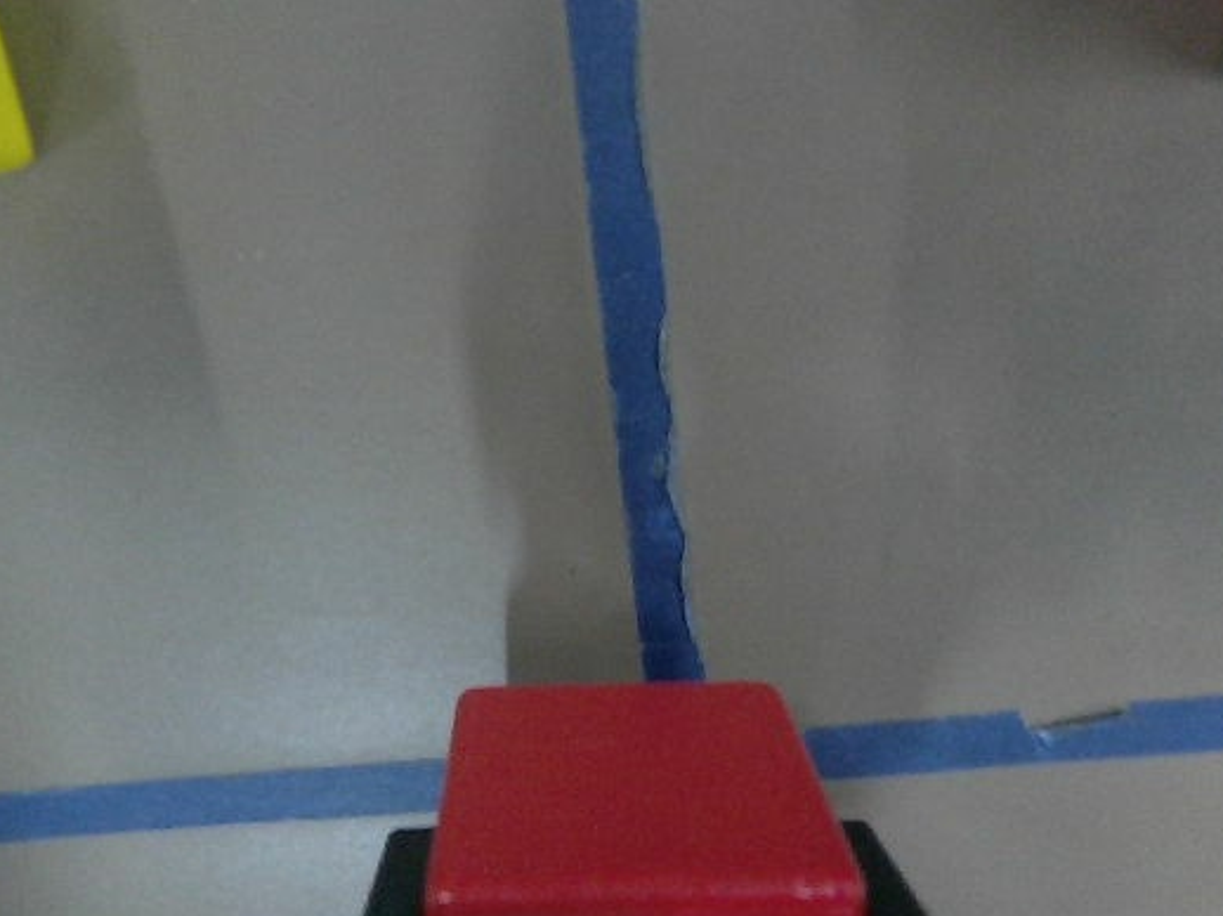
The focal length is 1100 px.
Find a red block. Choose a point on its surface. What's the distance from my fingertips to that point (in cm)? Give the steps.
Where the fingertips would meet: at (627, 886), depth ≈ 16.0 cm
Red block: at (648, 891), depth ≈ 12.3 cm
Ahead = object depth - fingertip depth = 12.3 - 16.0 = -3.7 cm
Right of the fingertips ≈ -0.1 cm
Down from the fingertips ≈ -1.3 cm
Straight-line distance = sqrt(ahead^2 + right^2 + down^2) = sqrt((-3.7)^2 + (-0.1)^2 + (-1.3)^2) = 3.9 cm
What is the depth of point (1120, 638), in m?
0.171
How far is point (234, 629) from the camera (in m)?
0.186
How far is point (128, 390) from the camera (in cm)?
17.5
